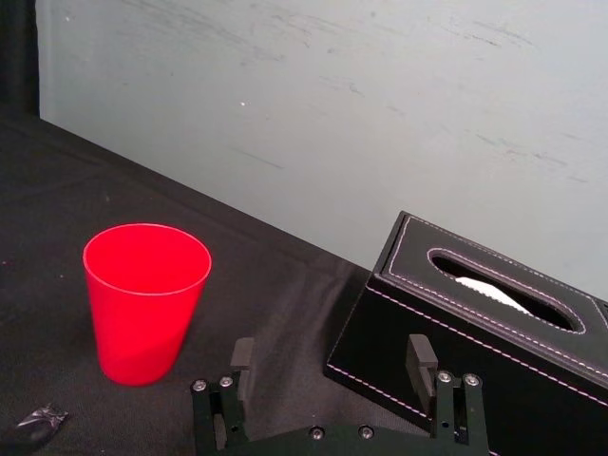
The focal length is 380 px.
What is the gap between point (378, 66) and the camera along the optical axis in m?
0.599

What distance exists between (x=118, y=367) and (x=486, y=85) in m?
0.598

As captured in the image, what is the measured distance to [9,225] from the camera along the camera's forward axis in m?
0.302

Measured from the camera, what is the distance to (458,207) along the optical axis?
64.2cm

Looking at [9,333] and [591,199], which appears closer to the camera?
[9,333]

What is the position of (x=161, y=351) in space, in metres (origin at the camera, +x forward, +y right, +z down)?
(0.209, -0.082, 0.066)

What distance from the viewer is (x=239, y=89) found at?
68.4 centimetres

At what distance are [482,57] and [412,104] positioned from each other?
11.6 centimetres

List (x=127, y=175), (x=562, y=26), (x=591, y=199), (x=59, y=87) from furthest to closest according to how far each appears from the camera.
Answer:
(x=59, y=87) → (x=591, y=199) → (x=562, y=26) → (x=127, y=175)

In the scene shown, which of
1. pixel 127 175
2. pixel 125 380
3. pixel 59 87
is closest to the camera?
pixel 125 380

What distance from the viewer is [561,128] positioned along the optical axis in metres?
0.553

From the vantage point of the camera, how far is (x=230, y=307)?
0.303m

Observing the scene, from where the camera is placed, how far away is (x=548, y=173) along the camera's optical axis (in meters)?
0.579

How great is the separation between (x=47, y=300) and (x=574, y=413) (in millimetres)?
342

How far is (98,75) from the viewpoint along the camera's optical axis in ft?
2.490

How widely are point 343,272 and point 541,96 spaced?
41.8 cm

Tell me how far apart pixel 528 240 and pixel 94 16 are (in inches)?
35.29

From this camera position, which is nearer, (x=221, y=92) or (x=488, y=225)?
(x=488, y=225)

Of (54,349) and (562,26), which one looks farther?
(562,26)

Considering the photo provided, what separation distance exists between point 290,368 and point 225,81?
579mm

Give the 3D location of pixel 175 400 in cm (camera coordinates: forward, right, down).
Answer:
(22.2, -7.9, 10.0)

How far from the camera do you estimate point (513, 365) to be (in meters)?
0.220

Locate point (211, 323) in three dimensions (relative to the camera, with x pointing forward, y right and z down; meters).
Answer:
(0.283, -0.073, 0.068)
